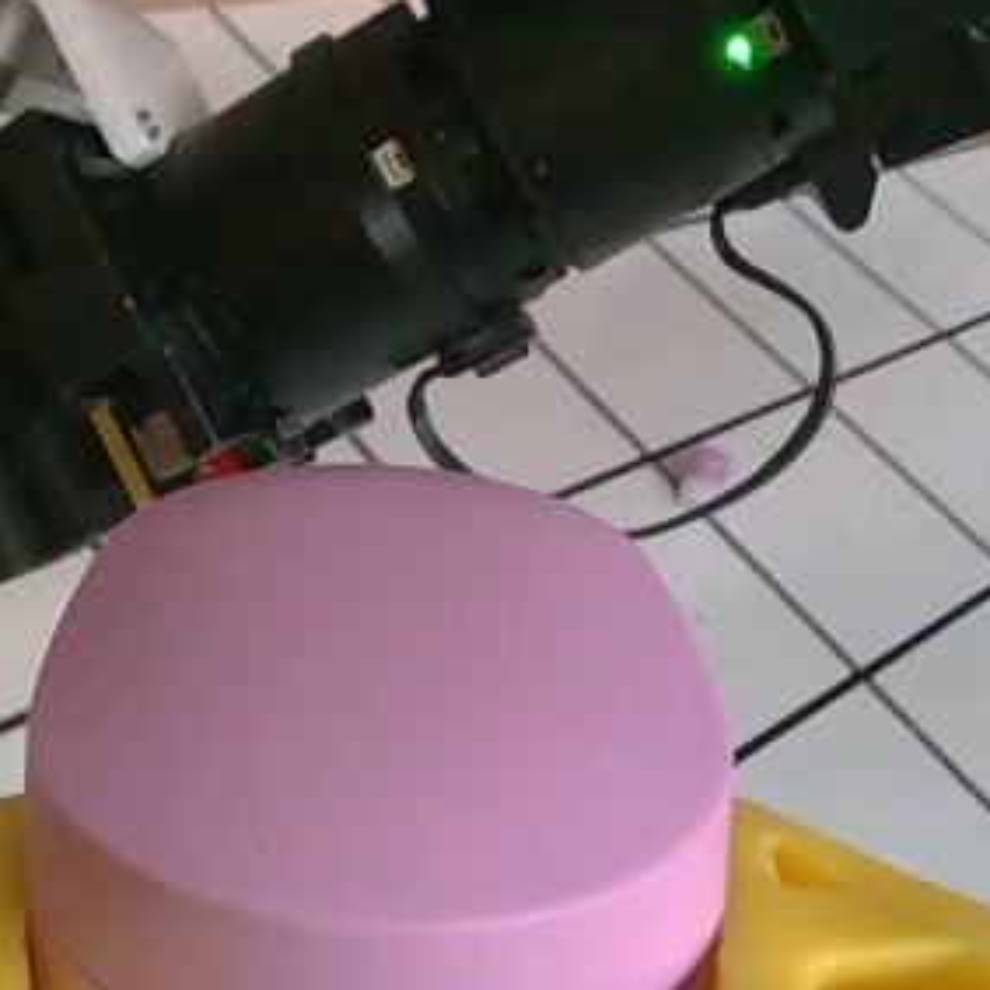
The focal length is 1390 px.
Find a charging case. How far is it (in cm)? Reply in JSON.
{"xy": [379, 851], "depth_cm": 6.4}
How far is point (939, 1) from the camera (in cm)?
17.6
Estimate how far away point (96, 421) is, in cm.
22.4
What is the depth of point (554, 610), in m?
0.082
